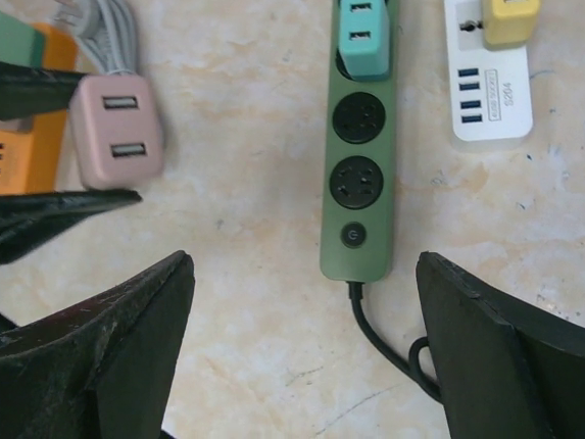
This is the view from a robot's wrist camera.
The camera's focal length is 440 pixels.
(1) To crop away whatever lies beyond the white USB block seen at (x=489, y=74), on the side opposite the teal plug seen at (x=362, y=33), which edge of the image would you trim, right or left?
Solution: Right.
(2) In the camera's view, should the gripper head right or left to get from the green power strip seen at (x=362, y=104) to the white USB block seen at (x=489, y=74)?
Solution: Right.
